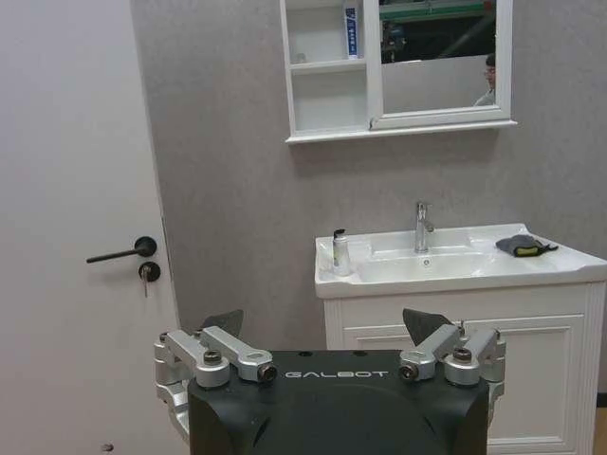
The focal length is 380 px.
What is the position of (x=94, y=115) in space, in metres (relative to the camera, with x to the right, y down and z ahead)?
(-0.498, -0.277, 0.874)

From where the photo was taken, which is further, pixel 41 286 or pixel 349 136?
pixel 349 136

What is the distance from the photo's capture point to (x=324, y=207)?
143.3 cm

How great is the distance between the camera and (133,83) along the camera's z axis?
2.840ft

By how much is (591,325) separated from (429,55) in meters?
0.954

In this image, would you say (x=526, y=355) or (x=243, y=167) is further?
(x=243, y=167)

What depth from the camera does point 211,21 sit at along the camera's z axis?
4.317 feet

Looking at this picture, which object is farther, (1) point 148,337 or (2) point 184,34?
(2) point 184,34

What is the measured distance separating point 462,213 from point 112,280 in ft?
3.962

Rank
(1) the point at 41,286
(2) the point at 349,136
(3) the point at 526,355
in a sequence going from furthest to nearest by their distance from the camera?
(2) the point at 349,136, (3) the point at 526,355, (1) the point at 41,286

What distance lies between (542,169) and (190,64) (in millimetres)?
1355

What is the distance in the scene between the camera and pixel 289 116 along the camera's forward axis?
1288mm

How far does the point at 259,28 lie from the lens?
4.312 feet

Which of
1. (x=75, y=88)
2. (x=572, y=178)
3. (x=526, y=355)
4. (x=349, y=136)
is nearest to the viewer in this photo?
(x=75, y=88)

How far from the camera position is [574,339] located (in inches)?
40.32

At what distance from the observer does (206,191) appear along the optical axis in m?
1.438

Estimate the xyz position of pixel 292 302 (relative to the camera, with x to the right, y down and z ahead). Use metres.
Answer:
(-0.051, 0.288, 1.518)

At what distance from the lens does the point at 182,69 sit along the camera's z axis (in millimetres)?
1353

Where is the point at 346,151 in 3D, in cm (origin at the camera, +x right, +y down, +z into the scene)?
(15.4, -30.2, 138.8)

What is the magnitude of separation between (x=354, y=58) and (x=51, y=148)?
0.959 metres

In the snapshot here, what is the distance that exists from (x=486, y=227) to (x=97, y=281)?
131.6 centimetres

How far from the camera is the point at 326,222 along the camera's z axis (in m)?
1.444

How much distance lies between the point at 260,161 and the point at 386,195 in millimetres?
495
